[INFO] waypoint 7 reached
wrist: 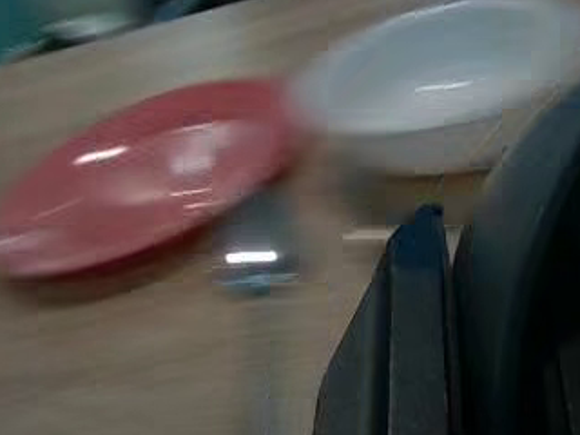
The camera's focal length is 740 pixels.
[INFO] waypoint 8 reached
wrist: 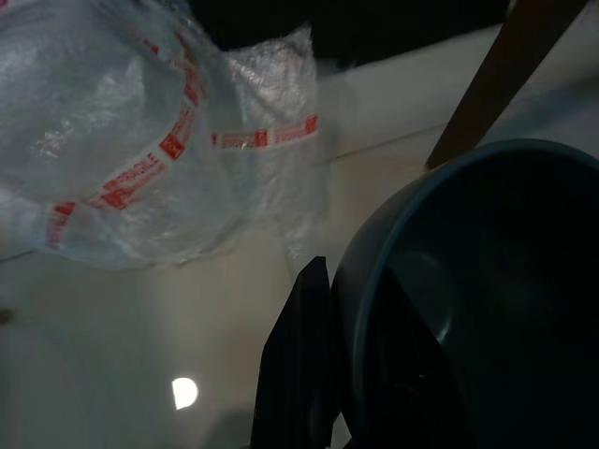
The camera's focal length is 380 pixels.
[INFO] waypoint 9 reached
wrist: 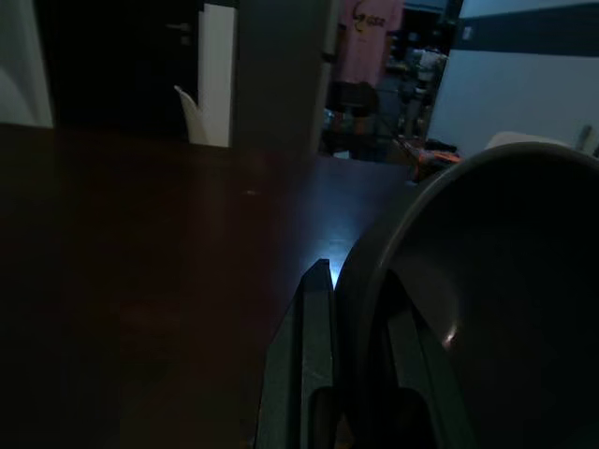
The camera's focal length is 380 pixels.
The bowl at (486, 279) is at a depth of 131 millimeters.
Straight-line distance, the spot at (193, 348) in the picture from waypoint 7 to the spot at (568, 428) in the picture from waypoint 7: 269 millimeters.
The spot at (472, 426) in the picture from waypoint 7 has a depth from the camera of 72 millimeters.
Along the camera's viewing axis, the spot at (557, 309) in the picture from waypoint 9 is 122 millimeters out.
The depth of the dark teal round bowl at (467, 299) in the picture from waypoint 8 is 154 millimeters.
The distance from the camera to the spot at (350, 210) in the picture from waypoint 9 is 515 millimeters.
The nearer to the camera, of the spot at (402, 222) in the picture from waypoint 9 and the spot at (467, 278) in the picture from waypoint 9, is the spot at (402, 222) in the picture from waypoint 9.
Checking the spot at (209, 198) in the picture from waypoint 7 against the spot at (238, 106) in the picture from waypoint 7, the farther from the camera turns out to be the spot at (238, 106) in the picture from waypoint 7.
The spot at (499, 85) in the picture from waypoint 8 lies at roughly 470 millimeters from the camera.
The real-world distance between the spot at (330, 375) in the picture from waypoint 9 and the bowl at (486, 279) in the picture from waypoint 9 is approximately 86 millimeters.
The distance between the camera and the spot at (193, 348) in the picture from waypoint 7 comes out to 325 millimeters.
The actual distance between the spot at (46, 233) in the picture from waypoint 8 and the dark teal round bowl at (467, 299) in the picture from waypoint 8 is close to 768 millimeters.
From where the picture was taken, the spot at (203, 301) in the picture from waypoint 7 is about 348 millimeters away.
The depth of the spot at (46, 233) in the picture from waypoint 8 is 707 millimeters.
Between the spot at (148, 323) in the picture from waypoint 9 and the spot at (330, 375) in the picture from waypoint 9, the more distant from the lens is the spot at (148, 323) in the picture from waypoint 9.
